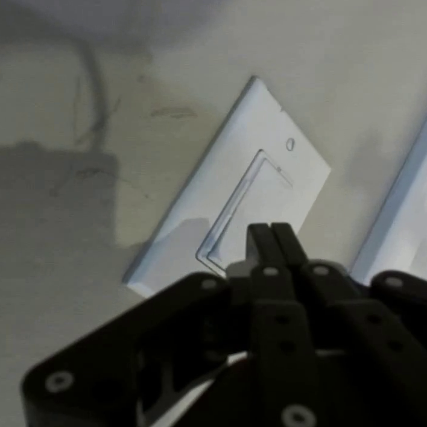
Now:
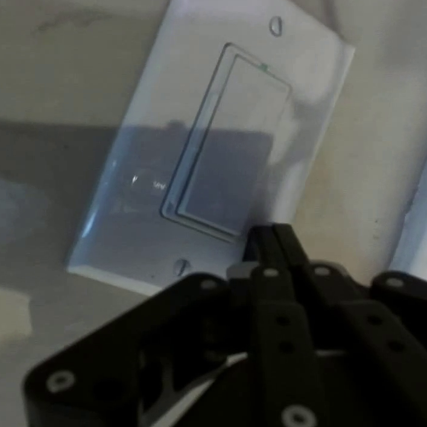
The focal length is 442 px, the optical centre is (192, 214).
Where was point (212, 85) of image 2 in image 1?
[246, 175]
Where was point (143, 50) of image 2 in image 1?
[209, 142]
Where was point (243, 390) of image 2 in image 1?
on the gripper
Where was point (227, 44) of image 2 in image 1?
[260, 150]
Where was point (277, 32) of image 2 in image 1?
[290, 148]
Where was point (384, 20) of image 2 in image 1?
[350, 153]
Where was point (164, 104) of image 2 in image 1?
[215, 181]
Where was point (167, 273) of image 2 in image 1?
hidden
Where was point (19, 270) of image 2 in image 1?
[95, 279]
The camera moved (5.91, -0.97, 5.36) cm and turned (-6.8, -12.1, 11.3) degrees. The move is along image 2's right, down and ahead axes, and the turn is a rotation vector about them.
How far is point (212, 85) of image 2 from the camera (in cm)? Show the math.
Match in image 1: (246, 175)
Lens distortion: small
Without the rotation = (246, 175) rotated by (6.8, 12.1, -11.3) degrees = (331, 98)
Disparity in x = 331 - 212 = 119 px
Pixels from centre = 331 - 192 = 139 px
Depth = (focal length * move right - pixels from centre * move ahead) / disparity = (442 * 5.91 - 139 * 5.36) / 119 = (2612.22 - 745.04) / 119 = 1867.18 / 119 = 15.7 cm
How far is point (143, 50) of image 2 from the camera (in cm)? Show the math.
Match in image 1: (209, 142)
Lens distortion: small
Without the rotation = (209, 142) rotated by (6.8, 12.1, -11.3) degrees = (285, 73)
Disparity in x = 285 - 143 = 142 px
Pixels from centre = 285 - 192 = 93 px
Depth = (focal length * move right - pixels from centre * move ahead) / disparity = (442 * 5.91 - 93 * 5.36) / 142 = (2612.22 - 498.48) / 142 = 2113.74 / 142 = 14.9 cm
